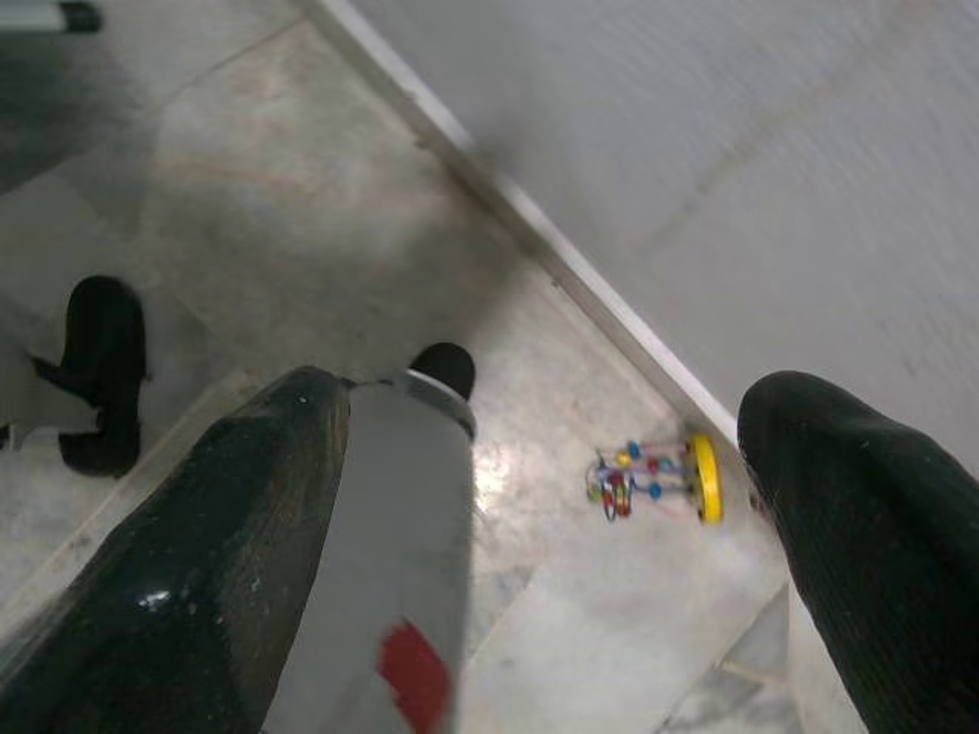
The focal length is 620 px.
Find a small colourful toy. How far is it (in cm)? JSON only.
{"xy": [649, 474], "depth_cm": 64.4}
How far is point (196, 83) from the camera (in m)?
0.63
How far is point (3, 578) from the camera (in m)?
0.62
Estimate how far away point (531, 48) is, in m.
0.35
